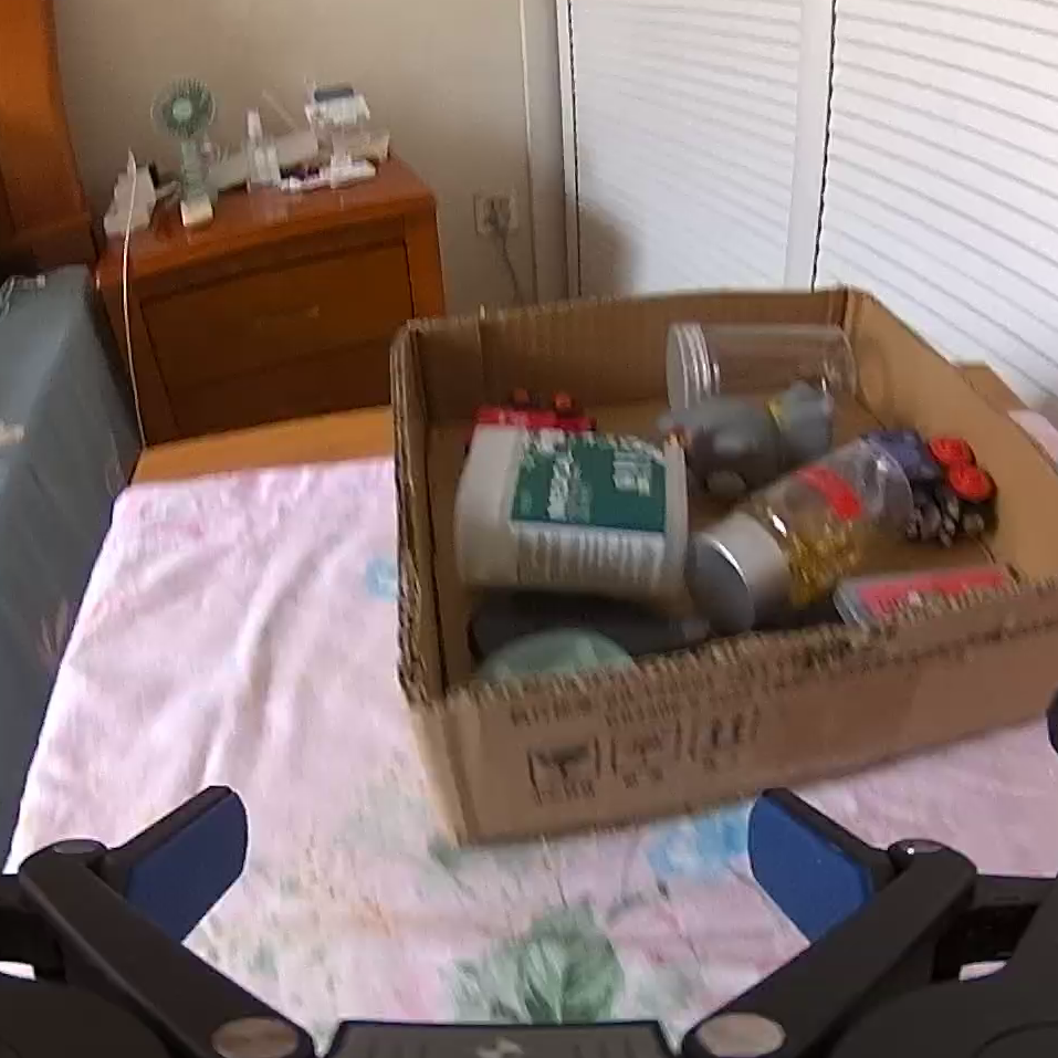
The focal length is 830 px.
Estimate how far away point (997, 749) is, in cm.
26.4
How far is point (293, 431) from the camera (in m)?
0.460
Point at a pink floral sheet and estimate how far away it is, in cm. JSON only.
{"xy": [233, 645], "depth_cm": 33.8}
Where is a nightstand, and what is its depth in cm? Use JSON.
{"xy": [271, 311], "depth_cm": 105.4}
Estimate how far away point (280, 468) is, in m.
0.429
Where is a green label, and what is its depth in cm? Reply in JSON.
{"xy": [603, 480], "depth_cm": 29.7}
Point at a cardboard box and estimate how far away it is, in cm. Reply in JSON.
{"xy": [725, 720], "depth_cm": 23.0}
